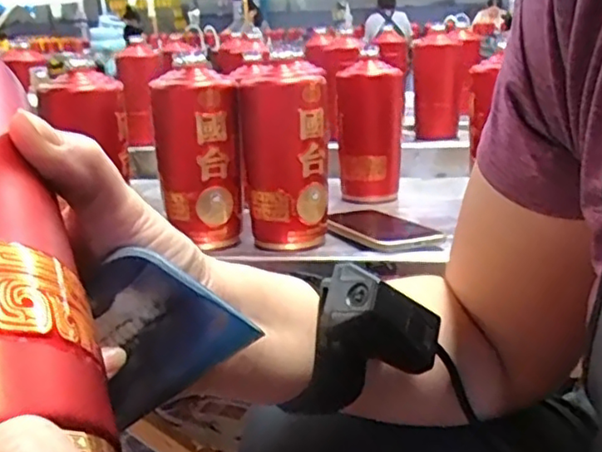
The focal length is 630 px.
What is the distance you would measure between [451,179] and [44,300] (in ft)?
2.78

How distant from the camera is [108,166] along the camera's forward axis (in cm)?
22.4

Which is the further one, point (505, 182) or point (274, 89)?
point (274, 89)

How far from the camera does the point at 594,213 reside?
268 mm

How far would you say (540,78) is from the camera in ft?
0.93

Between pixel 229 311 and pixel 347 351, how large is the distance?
0.275 feet

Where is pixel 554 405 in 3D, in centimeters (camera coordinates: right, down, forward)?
(16.0, 11.3, 40.1)

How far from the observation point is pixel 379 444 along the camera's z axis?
1.248 feet

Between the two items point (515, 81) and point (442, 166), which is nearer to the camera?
point (515, 81)

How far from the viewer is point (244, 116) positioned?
623 millimetres

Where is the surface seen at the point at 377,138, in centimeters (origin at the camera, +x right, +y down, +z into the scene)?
(9.7, -11.1, 80.3)

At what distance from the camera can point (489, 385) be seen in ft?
1.22

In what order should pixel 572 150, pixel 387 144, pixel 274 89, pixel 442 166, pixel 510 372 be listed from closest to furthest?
pixel 572 150 < pixel 510 372 < pixel 274 89 < pixel 387 144 < pixel 442 166

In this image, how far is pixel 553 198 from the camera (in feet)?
0.96

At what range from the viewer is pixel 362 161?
810 millimetres

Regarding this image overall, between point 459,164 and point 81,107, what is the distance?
0.60 meters

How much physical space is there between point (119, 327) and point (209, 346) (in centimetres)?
3.5

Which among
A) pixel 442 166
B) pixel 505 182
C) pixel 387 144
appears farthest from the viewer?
pixel 442 166

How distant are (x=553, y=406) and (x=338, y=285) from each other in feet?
0.67

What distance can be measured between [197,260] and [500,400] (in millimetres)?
220

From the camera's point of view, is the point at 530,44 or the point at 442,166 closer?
the point at 530,44

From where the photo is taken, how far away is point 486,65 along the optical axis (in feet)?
2.39

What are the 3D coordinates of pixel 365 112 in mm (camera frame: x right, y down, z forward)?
(82, -145, 807)
